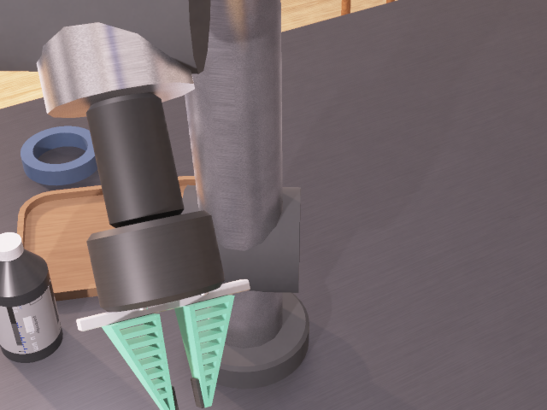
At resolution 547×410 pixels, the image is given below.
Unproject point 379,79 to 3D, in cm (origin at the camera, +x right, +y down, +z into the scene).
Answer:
(17.1, -20.1, 141.7)

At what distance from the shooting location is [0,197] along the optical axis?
1.187 meters

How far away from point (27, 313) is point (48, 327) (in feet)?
0.125

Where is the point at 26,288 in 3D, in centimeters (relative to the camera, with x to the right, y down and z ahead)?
(-25.3, 8.5, 90.2)

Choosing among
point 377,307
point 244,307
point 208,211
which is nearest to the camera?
point 208,211

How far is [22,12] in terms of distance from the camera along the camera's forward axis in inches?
17.29

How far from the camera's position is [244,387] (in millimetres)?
926

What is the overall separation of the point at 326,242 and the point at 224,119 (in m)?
0.439

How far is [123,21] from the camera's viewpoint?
440mm

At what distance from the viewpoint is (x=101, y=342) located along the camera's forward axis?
0.984m

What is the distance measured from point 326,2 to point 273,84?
2.846m

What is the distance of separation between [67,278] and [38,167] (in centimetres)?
20.9

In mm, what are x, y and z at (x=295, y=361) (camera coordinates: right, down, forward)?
(23, 167, 938)

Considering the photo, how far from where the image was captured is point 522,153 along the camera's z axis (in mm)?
1258

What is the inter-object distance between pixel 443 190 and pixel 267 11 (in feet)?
2.013

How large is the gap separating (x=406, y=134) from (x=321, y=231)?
255 millimetres

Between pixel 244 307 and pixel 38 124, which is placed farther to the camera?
pixel 38 124

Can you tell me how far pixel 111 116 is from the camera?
0.461 metres

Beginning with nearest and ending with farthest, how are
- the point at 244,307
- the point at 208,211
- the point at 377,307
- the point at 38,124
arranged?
the point at 208,211 < the point at 244,307 < the point at 377,307 < the point at 38,124

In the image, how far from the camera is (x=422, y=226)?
1.135 m

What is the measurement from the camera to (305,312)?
97.3cm

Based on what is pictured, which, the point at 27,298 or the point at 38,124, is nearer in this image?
the point at 27,298

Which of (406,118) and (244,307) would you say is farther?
(406,118)
